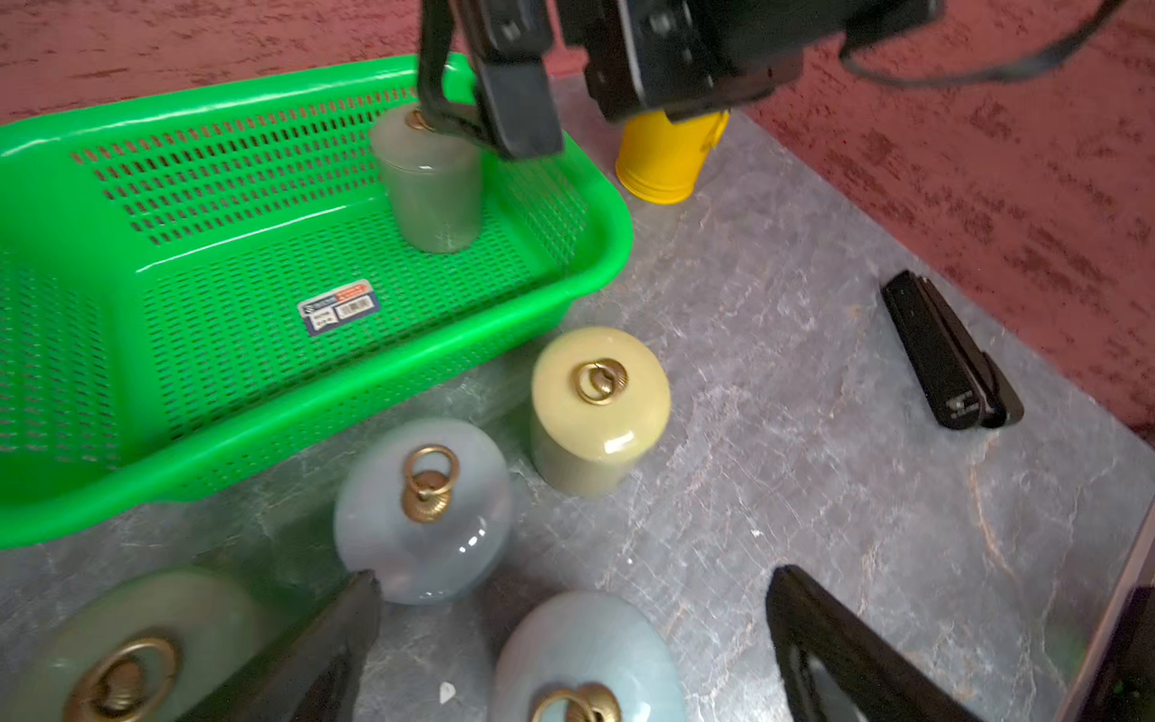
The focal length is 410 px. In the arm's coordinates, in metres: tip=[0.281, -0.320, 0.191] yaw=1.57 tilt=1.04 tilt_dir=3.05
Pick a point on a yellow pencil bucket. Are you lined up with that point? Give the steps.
Yellow pencil bucket: at (663, 151)
Where the gripper would land if it went straight down: (542, 607)
Error right in the image ≈ 0.111 m
Error up in the image ≈ 0.368 m
Image right, in the arm's axes = (cos(yaw), sin(yaw)) = (cos(1.57), sin(1.57)) = (0.001, 1.000)
Image up, in the arm's axes = (-sin(yaw), cos(yaw)) = (-1.000, 0.001)
Move = error right × image right + error up × image up = 0.111 × (0.001, 1.000) + 0.368 × (-1.000, 0.001) = (-0.368, 0.111) m
Target = tip + move = (0.281, -0.320) + (-0.368, 0.111) = (-0.087, -0.209) m
Distance to move = √((-0.368)² + 0.111²) = 0.384 m
Lined up (within 0.02 m)? 0.384 ≥ 0.02, so no
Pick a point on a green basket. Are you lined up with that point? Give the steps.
Green basket: at (190, 209)
Where the gripper would land if it went straight down: (542, 607)
Error right in the image ≈ -0.280 m
Error up in the image ≈ 0.255 m
Image right, in the arm's axes = (cos(yaw), sin(yaw)) = (cos(1.57), sin(1.57)) = (0.001, 1.000)
Image up, in the arm's axes = (-sin(yaw), cos(yaw)) = (-1.000, 0.001)
Move = error right × image right + error up × image up = -0.280 × (0.001, 1.000) + 0.255 × (-1.000, 0.001) = (-0.255, -0.280) m
Target = tip + move = (0.281, -0.320) + (-0.255, -0.280) = (0.026, -0.600) m
Distance to move = √((-0.255)² + (-0.280)²) = 0.379 m
Lined up (within 0.02 m)? 0.379 ≥ 0.02, so no
